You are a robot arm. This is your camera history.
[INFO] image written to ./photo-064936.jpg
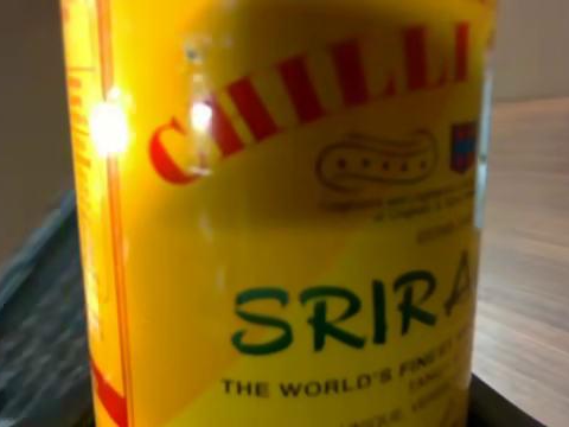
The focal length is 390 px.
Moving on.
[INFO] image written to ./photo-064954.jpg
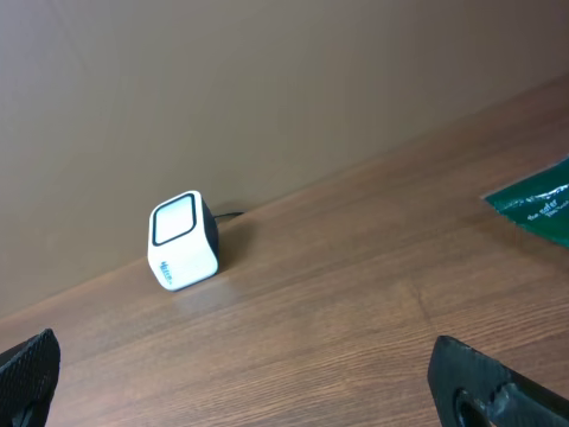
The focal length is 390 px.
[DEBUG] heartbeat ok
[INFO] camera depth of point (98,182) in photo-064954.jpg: 602 mm
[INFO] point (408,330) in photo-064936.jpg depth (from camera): 57 mm
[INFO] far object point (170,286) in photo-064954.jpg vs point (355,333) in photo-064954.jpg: Point (170,286) in photo-064954.jpg
